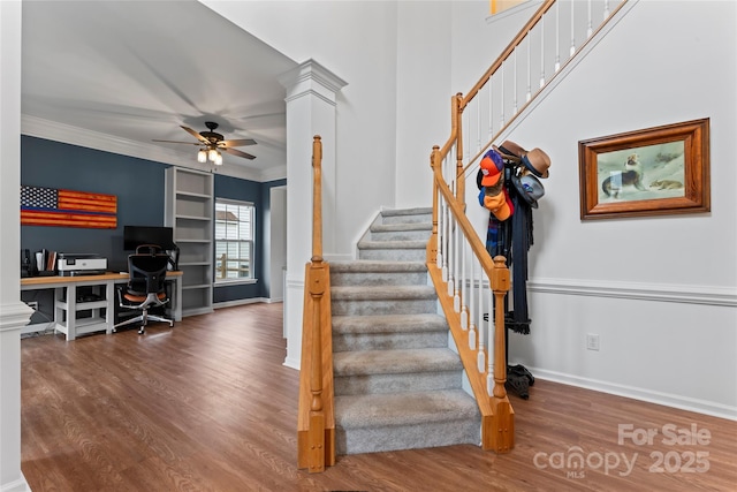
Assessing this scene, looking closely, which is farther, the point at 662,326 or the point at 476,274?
the point at 476,274

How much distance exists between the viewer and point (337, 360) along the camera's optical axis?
203 centimetres

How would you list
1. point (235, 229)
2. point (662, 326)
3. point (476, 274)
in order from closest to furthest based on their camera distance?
point (662, 326), point (476, 274), point (235, 229)

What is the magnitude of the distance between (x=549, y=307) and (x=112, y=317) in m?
5.14

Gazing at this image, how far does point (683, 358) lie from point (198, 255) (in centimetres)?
631

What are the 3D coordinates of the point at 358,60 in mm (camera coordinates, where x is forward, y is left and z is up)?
(3604, 108, 2046)

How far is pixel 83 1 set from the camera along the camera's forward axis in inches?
87.4

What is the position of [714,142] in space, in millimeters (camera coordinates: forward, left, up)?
(2170, -2299, 689)

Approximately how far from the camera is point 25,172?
4.09 metres

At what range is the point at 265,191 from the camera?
6.81 metres

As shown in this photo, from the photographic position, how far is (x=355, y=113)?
11.7 feet

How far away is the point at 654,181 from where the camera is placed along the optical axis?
2361 millimetres

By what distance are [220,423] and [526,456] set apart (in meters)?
1.76

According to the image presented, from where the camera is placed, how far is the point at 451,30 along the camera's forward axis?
4.28 m

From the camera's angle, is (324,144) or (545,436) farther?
(324,144)

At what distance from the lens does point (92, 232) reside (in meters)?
4.63

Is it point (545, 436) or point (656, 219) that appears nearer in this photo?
point (545, 436)

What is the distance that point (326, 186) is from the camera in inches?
125

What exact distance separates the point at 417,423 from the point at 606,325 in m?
1.78

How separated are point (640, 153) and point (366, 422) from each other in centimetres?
266

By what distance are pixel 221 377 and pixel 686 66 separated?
13.7 feet

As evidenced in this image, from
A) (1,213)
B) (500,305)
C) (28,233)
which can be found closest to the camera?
(1,213)

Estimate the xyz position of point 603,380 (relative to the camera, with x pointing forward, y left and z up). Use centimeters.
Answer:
(251, -181, -104)
